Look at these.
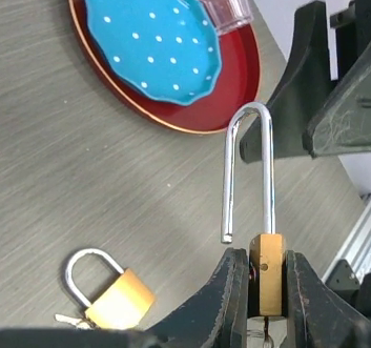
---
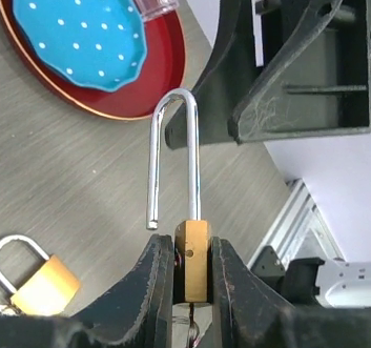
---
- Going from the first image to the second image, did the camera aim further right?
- Yes.
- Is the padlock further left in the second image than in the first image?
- Yes.
